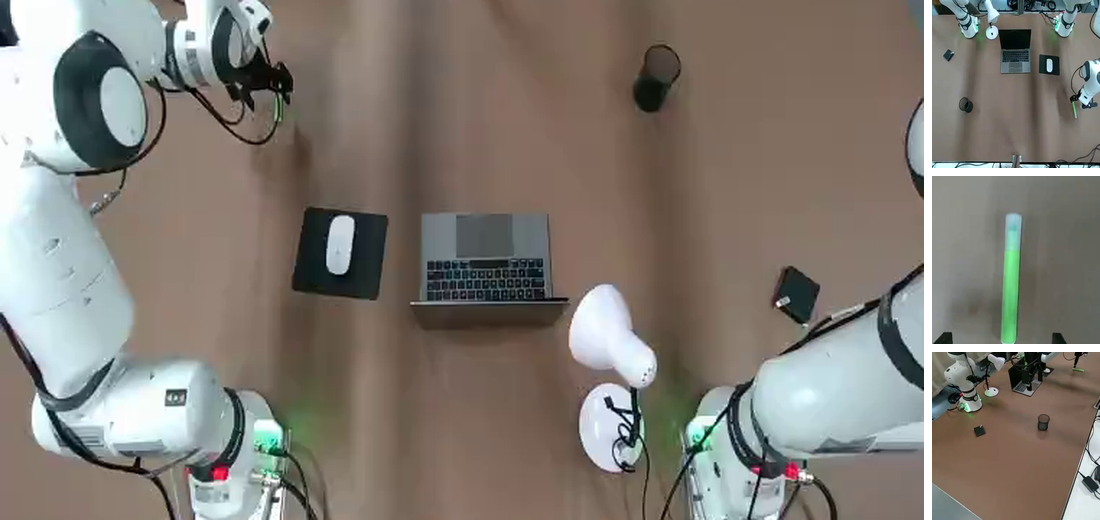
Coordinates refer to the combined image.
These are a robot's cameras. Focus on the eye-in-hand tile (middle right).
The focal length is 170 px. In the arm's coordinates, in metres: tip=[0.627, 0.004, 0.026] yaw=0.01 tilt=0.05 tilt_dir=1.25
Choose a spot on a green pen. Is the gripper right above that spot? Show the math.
Green pen: at (1011, 282)
Where the gripper would land: (1004, 328)
Offset right in the image ≈ 0.007 m
Offset up in the image ≈ 0.048 m
Image right, in the arm's axes = (cos(yaw), sin(yaw)) = (cos(0.01), sin(0.01)) = (1.000, 0.010)
Image up, in the arm's axes = (-sin(yaw), cos(yaw)) = (-0.010, 1.000)
Move = offset right * image right + offset up * image up = 0.007 * (1.000, 0.010) + 0.048 * (-0.010, 1.000) = (0.007, 0.048) m
Goal = tip + move = (0.627, 0.004) + (0.007, 0.048) = (0.634, 0.052) m
Length of the move = sqrt(0.007^2 + 0.048^2) = 0.049 m
Lined up (within 0.02 m)? 0.049 >= 0.02, so no
